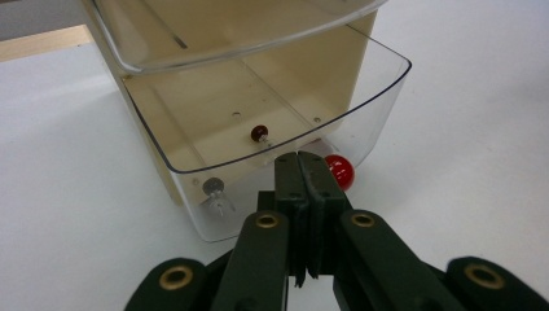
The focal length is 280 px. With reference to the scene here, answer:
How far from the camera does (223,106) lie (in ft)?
0.705

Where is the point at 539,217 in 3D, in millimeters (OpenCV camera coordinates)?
(167, 39, 176)

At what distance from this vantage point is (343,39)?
6.35 inches

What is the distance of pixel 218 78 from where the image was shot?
9.28 inches

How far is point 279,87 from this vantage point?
226mm

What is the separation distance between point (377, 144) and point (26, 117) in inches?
10.75

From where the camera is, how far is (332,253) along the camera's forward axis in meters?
0.071

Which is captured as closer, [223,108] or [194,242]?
[194,242]

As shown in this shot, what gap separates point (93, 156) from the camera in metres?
0.196

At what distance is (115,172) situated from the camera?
0.616ft

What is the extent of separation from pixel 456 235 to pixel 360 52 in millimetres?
122

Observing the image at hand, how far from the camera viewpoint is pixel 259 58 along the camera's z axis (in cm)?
24.6

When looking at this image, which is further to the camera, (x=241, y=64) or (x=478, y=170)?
(x=241, y=64)

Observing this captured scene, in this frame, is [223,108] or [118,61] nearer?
[118,61]

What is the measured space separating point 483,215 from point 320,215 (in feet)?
0.529

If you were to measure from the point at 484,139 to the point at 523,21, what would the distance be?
0.264m

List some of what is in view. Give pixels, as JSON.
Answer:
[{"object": "bottom drawer", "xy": [259, 156]}]

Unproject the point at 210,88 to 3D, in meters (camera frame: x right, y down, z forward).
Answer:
(-0.052, -0.054, 0.228)
